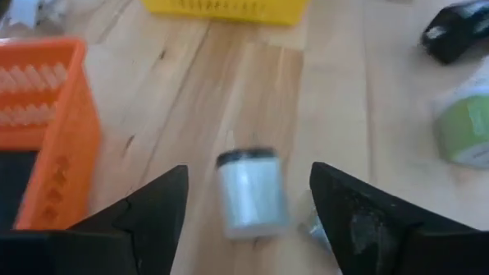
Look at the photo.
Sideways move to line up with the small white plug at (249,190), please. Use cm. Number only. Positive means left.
0.1
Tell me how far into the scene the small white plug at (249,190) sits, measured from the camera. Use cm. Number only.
11.1
